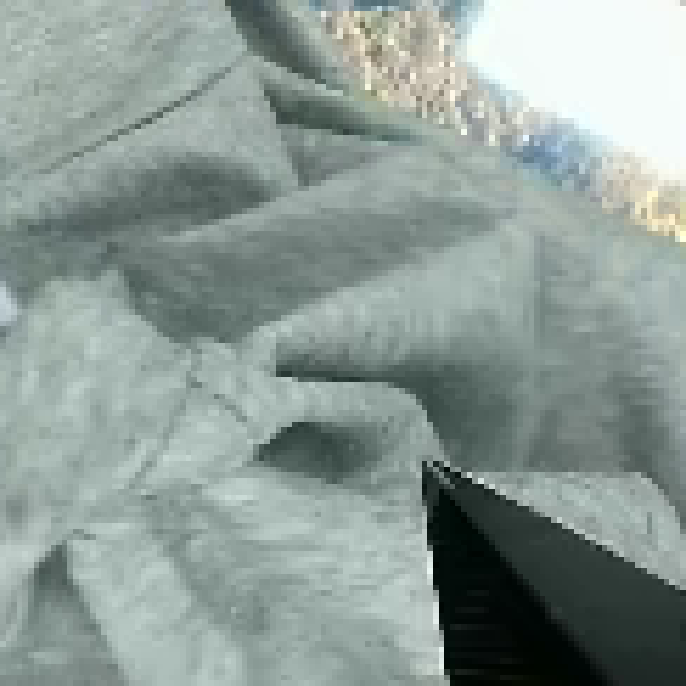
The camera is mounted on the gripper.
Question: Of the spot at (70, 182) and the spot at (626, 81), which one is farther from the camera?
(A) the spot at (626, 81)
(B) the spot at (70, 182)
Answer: A

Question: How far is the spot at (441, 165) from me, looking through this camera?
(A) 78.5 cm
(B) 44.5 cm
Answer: B

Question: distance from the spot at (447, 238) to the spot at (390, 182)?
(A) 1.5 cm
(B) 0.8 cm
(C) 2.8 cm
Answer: C

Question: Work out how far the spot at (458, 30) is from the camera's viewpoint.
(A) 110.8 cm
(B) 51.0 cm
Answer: B

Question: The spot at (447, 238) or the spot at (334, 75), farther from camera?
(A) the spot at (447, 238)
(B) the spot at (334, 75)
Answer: B

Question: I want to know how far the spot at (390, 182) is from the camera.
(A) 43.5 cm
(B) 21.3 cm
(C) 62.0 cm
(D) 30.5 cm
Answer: A

